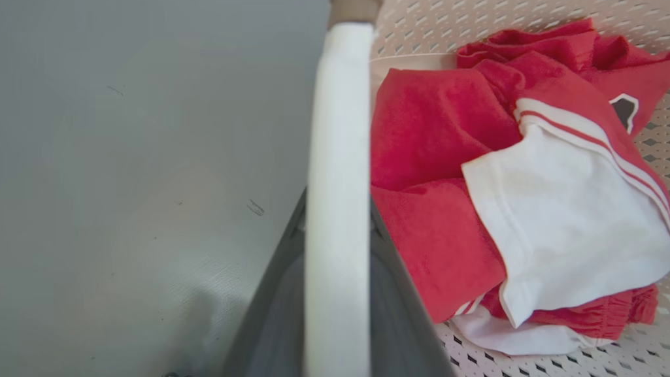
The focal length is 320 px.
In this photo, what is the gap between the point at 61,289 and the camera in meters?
0.209

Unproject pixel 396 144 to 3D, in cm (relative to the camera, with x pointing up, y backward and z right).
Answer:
(2.2, -15.8, 3.0)

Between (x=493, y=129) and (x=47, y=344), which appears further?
(x=47, y=344)

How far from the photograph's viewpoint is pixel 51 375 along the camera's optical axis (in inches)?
8.17

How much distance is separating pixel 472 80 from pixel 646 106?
116mm

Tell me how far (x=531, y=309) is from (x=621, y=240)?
0.057 m

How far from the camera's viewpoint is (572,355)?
18.4 cm

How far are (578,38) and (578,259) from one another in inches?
4.36

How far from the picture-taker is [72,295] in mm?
209

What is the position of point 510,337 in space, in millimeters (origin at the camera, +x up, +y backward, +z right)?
(-84, -183, 98)

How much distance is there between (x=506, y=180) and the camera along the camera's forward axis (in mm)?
147

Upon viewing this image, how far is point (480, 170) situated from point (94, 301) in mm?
252

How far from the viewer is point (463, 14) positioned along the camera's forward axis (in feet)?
0.520

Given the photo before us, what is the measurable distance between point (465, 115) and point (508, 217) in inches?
2.05

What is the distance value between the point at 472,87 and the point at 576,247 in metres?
0.096

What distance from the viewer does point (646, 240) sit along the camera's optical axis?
16.5cm

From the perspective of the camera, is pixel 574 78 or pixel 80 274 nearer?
pixel 574 78

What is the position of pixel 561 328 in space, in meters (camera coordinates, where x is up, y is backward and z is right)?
(-0.079, -0.183, 0.127)

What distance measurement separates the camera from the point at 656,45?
0.175 metres

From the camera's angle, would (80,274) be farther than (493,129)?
Yes

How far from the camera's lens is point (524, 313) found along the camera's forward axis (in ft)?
0.567
